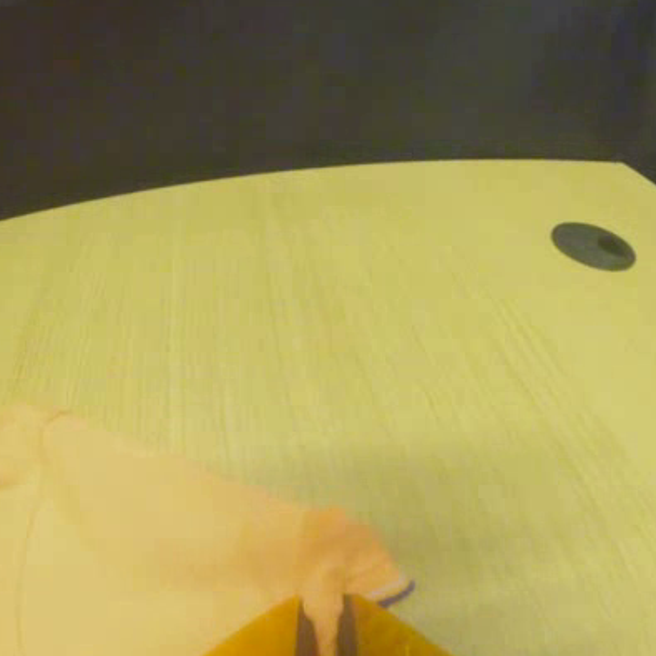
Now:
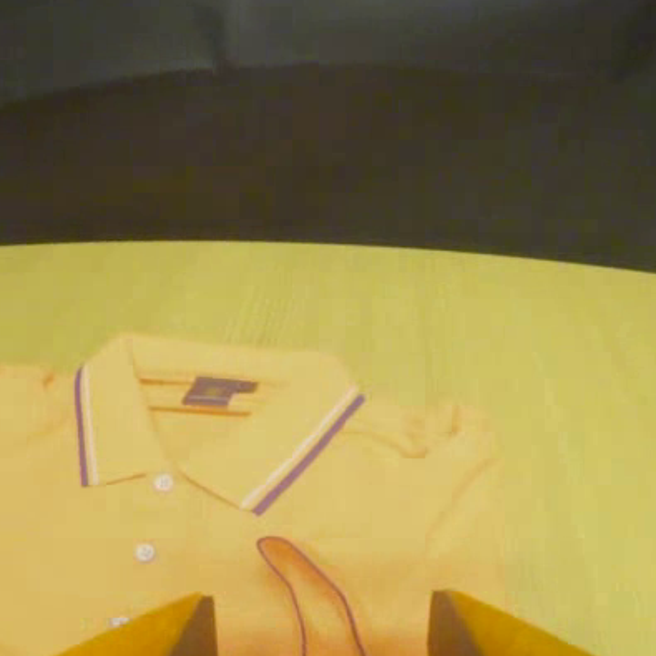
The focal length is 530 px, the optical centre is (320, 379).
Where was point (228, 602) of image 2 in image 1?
out of view
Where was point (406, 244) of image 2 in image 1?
[61, 200]
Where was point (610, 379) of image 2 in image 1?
[263, 315]
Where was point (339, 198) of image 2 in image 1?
out of view
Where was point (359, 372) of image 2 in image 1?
out of view
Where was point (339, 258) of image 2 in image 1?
out of view
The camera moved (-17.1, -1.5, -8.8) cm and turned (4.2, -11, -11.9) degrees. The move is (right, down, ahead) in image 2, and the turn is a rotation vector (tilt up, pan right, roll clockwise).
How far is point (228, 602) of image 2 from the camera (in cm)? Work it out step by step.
Same point in image 1: out of view, so can't triangulate
Depth: about 20.2 cm
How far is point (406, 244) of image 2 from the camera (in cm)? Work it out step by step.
Same point in image 1: (61, 200)
Lens distortion: too large to triangulate
Depth: about 47.1 cm
